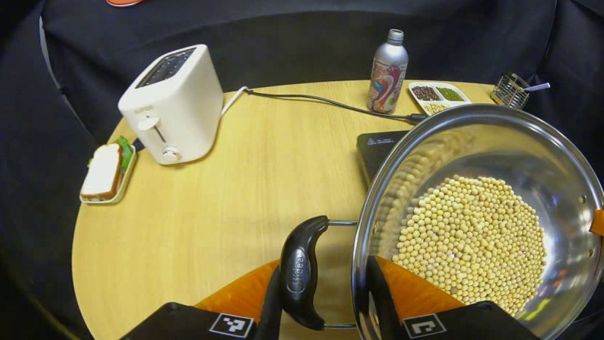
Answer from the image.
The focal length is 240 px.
Query: Tell me which of the toaster @ (x=174, y=105) and the pot @ (x=479, y=225) sits nearer to the lens.
Result: The pot
Query: Depth to the round wooden table @ (x=220, y=202), please. Measure in mm.
Result: Around 251 mm
Query: Now find how far the pot @ (x=479, y=225) is from point (x=476, y=124). Measure in mm.
Result: Around 109 mm
Query: If I'm looking through this camera, how far away is point (x=423, y=202) in mm?
Result: Around 192 mm
Query: For point (x=476, y=124) and point (x=207, y=40), which is farther from the camera?
Result: Point (x=207, y=40)
Query: How far is the toaster @ (x=174, y=105) located from the round wooden table @ (x=220, y=202) in mm?
Result: Around 144 mm
Query: What's the depth to point (x=527, y=178) in mm?
Result: Around 162 mm
